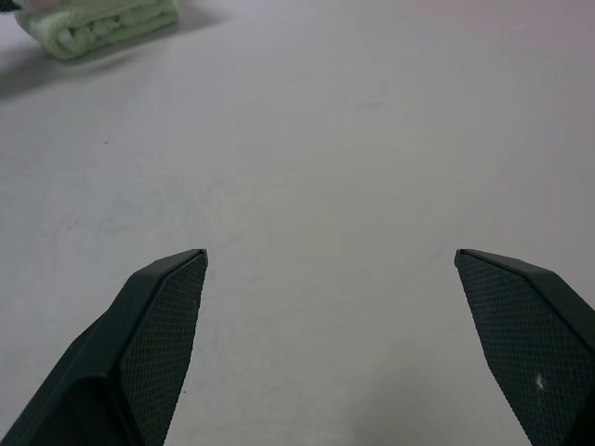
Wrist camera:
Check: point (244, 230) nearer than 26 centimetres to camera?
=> Yes.
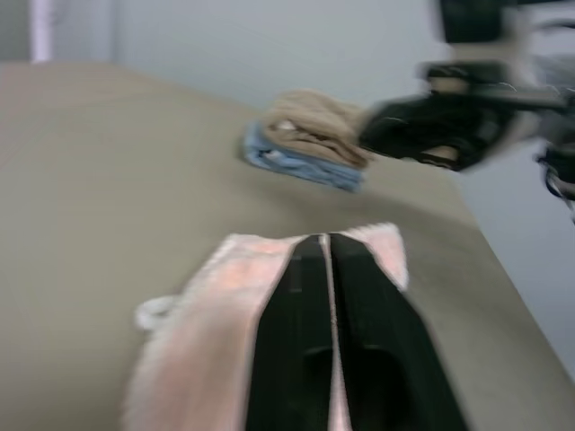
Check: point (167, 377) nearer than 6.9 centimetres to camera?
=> No.
